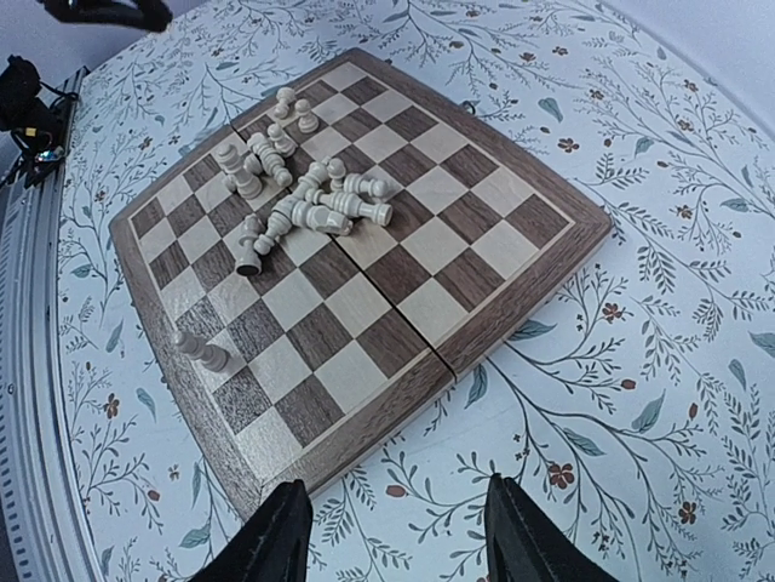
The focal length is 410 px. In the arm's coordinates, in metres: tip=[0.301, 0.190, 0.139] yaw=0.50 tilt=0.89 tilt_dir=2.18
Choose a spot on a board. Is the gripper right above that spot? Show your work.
Board: pixel (354, 326)
Where the gripper would land: (426, 483)
Gap right in the image: about -0.036 m
Gap up in the image: about 0.088 m
Image right, in the arm's axes = (cos(yaw), sin(yaw)) = (cos(0.50), sin(0.50)) = (0.878, 0.479)
Image up, in the arm's axes = (-sin(yaw), cos(yaw)) = (-0.479, 0.878)
Move = gap right * image right + gap up * image up = -0.036 * (0.878, 0.479) + 0.088 * (-0.479, 0.878) = (-0.074, 0.060) m
Target = tip + move = (0.301, 0.190) + (-0.074, 0.060) = (0.227, 0.250) m
Length of the move = sqrt((-0.074)^2 + 0.060^2) = 0.095 m
Lined up (within 0.02 m)? 0.095 >= 0.02, so no
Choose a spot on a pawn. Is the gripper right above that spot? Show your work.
Pawn: pixel (308, 120)
Where the gripper would land: (426, 483)
Gap right in the image: about -0.075 m
Gap up in the image: about 0.253 m
Image right, in the arm's axes = (cos(yaw), sin(yaw)) = (cos(0.50), sin(0.50)) = (0.878, 0.479)
Image up, in the arm's axes = (-sin(yaw), cos(yaw)) = (-0.479, 0.878)
Move = gap right * image right + gap up * image up = -0.075 * (0.878, 0.479) + 0.253 * (-0.479, 0.878) = (-0.187, 0.186) m
Target = tip + move = (0.301, 0.190) + (-0.187, 0.186) = (0.114, 0.376) m
Length of the move = sqrt((-0.187)^2 + 0.186^2) = 0.264 m
Lined up (within 0.02 m)? 0.264 >= 0.02, so no
